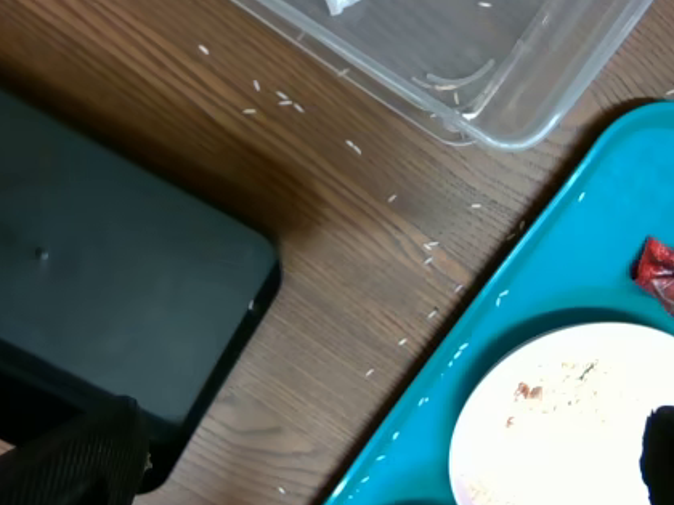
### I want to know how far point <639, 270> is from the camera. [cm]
30.0 cm

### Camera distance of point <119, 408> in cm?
9.3 cm

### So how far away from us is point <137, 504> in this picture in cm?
38.3 cm

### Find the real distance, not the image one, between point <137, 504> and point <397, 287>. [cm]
24.0 cm

